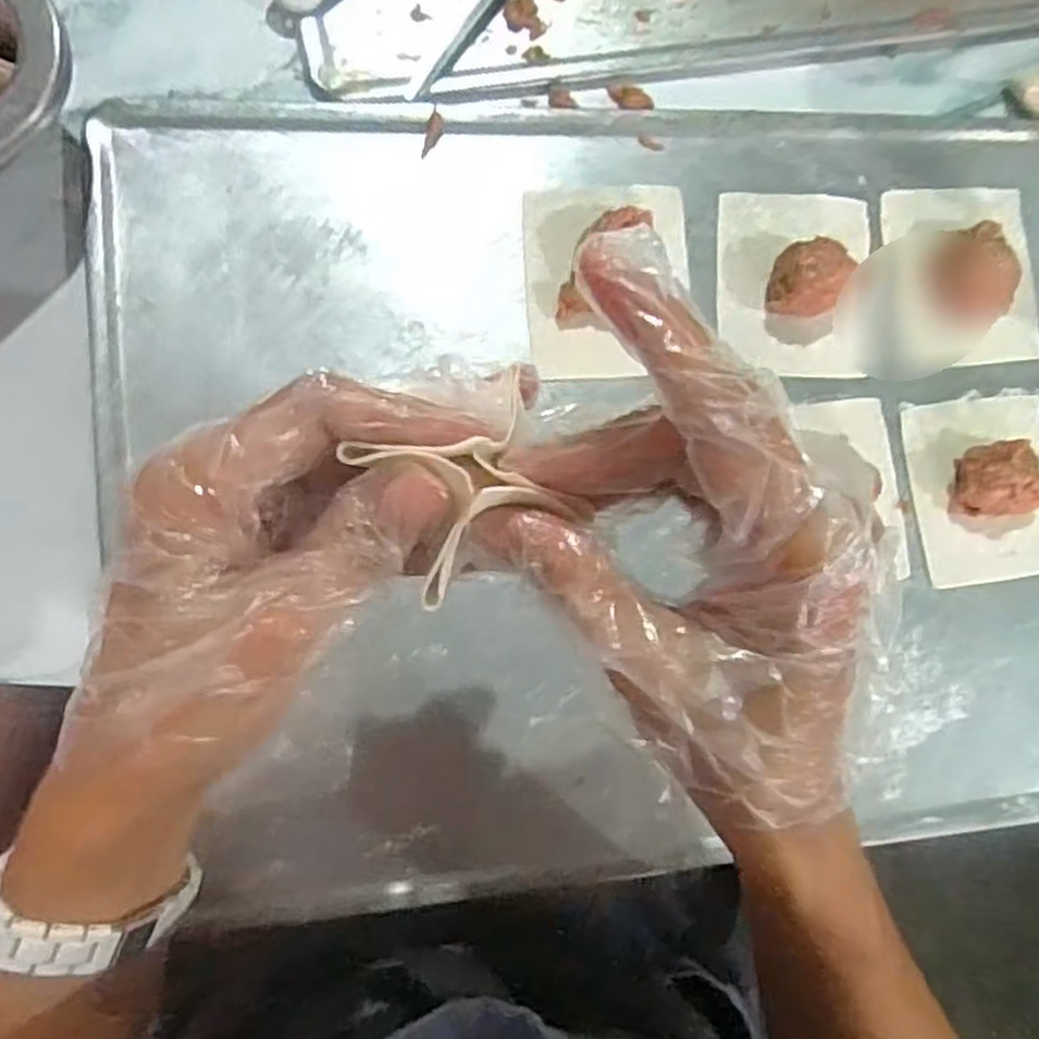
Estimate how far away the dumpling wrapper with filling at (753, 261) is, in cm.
36.9
